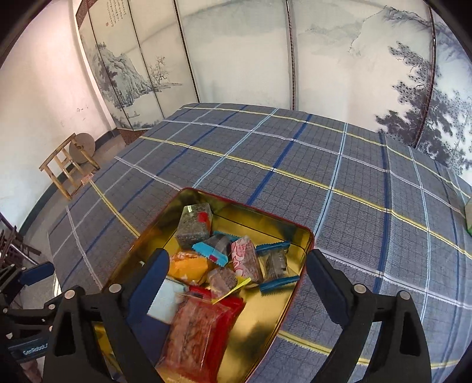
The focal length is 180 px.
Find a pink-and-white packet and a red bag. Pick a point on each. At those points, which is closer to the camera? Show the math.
Pink-and-white packet: at (246, 259), depth ≈ 17.6 cm
Red bag: at (198, 333), depth ≈ 12.9 cm
Compare the depths: 12.9 < 17.6
Closer to the camera: red bag
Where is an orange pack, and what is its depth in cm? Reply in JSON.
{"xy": [188, 266], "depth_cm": 17.8}
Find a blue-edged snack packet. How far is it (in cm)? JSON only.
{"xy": [275, 265], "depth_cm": 17.6}
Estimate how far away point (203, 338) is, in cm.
12.5
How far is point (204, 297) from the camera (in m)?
0.156
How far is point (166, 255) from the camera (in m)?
0.099
